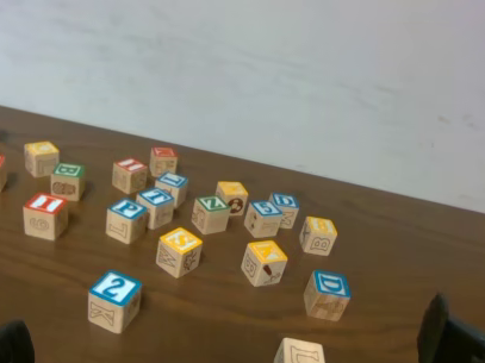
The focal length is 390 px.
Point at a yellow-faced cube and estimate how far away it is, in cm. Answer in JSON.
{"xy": [179, 251], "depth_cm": 34.3}
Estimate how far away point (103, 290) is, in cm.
28.4
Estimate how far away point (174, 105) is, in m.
0.580
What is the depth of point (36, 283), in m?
0.318
